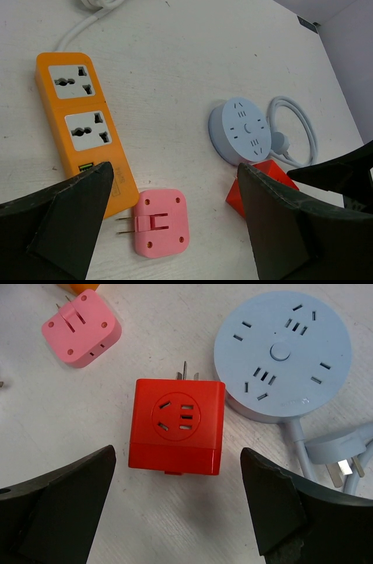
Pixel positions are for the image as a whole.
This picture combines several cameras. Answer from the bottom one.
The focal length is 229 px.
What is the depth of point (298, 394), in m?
0.164
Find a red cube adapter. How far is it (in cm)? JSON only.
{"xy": [177, 426], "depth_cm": 14.2}
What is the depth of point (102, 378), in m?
0.218
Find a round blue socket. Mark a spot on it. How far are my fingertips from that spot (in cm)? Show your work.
Where the fingertips would meet: pixel (176, 452), depth ~ 14.9 cm
Round blue socket: pixel (283, 355), depth ~ 16.8 cm
Forward = object depth - fingertip depth = 16.8 - 14.9 = 1.9 cm
Right of the fingertips ~ 7.8 cm
Down from the fingertips ~ -7.0 cm
Straight-line distance = sqrt(forward**2 + right**2 + down**2) = sqrt(1.9**2 + 7.8**2 + (-7.0)**2) = 10.7 cm
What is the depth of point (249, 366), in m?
0.171
